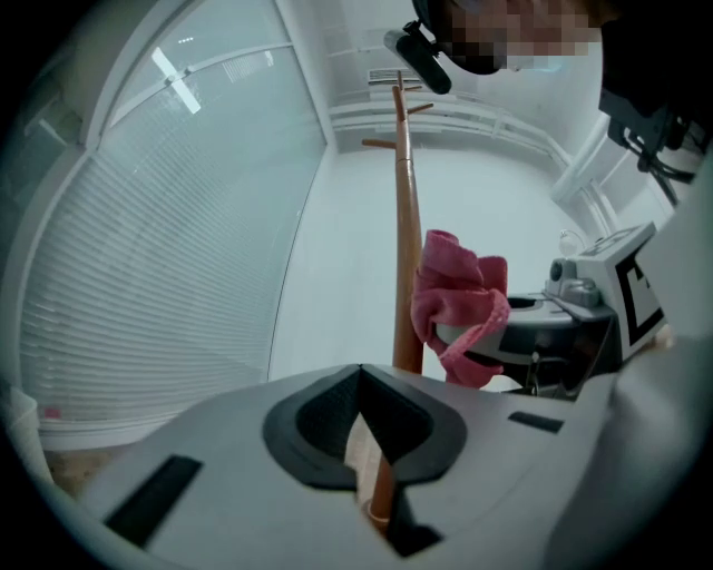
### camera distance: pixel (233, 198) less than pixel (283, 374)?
Yes.

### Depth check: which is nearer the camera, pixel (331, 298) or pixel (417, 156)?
Closer: pixel (331, 298)

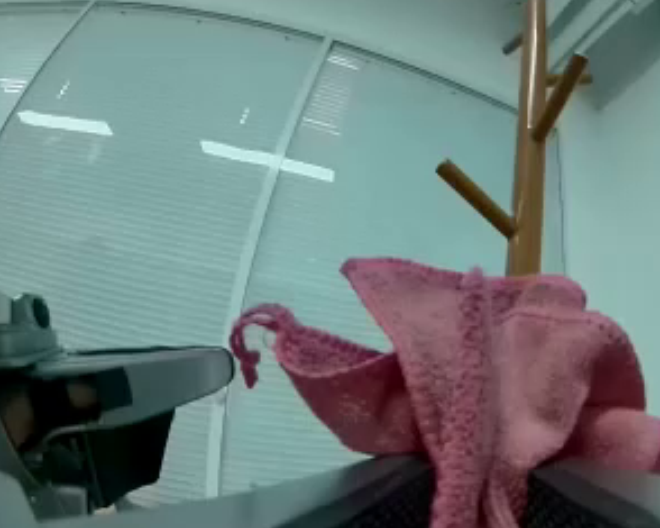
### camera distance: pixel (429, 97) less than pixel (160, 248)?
No.

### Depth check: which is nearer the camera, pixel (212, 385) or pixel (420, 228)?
Closer: pixel (212, 385)

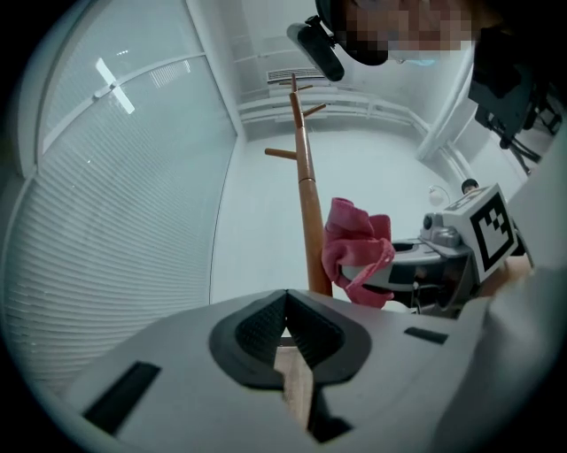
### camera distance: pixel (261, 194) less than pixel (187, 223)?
No.

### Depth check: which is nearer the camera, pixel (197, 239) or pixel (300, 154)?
Closer: pixel (300, 154)

